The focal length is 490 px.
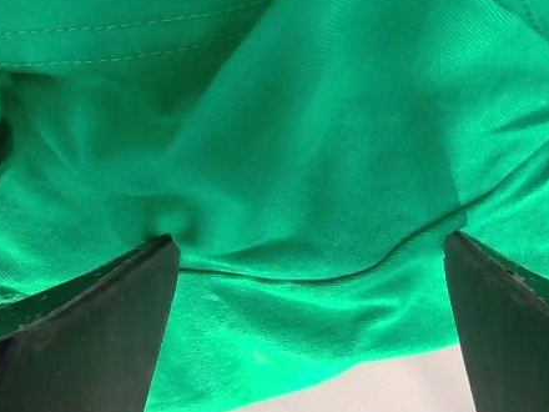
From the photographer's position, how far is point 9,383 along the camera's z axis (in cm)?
7.3

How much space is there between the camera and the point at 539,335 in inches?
3.31

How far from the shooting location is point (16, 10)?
0.119 meters

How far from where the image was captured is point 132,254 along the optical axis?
12.5cm

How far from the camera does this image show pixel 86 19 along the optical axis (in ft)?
0.392

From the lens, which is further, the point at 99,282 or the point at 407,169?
the point at 407,169

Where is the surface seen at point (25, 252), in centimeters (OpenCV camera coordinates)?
(-7.2, 1.3, 15.1)

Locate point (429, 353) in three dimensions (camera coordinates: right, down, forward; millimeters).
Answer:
(65, 62, 203)

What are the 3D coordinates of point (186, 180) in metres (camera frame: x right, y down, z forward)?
(-0.024, -0.007, 0.136)

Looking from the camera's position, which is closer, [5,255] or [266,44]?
[266,44]

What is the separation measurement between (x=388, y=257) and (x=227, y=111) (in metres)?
0.065

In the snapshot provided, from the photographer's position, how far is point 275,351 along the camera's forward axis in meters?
0.175

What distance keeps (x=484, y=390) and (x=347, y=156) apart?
0.068 metres

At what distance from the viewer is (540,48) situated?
0.373ft

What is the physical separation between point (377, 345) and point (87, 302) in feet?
0.352

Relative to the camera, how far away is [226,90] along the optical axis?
12.5cm

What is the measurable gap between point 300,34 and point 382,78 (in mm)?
24

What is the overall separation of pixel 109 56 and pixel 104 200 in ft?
0.138

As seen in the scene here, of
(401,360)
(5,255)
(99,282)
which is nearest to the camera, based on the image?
(99,282)

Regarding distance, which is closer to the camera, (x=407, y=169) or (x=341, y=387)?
(x=407, y=169)

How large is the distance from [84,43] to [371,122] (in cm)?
7.5

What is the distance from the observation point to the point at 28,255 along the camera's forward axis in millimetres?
151

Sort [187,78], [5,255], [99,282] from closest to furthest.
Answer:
[99,282] → [187,78] → [5,255]
